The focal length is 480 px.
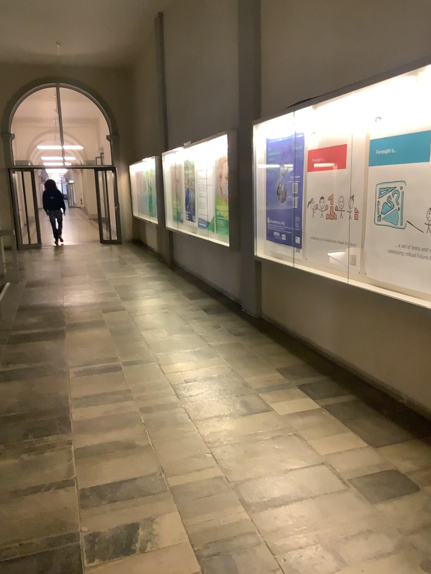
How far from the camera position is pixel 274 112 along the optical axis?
4762mm

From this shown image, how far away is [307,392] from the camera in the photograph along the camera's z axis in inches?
141

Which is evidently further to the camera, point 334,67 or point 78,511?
point 334,67

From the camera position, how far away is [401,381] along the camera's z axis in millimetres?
3322

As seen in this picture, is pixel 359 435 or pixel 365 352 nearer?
pixel 359 435

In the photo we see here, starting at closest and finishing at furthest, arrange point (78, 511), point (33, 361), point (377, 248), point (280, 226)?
point (78, 511) < point (377, 248) < point (33, 361) < point (280, 226)

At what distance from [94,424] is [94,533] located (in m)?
1.06

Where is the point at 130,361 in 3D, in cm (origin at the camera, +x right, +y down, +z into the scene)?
(-76, 72, 431)

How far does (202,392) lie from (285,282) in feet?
5.90

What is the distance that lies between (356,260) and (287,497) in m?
1.96

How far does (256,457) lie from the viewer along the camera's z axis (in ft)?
8.95

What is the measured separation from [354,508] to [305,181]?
290 cm

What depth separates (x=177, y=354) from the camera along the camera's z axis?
14.6 feet

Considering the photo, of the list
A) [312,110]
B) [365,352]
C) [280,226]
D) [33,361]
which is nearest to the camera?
[365,352]

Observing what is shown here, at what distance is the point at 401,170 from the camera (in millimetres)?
3115

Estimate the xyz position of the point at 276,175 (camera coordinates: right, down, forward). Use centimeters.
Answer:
(60, -104, 468)

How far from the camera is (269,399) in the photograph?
349cm

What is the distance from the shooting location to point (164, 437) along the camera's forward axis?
2980mm

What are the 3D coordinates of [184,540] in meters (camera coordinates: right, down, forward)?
(-0.13, 1.14, 2.09)

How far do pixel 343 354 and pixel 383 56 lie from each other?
231 cm

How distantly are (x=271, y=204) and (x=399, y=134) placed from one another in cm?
182

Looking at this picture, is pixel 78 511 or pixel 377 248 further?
pixel 377 248

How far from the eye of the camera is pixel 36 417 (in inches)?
129
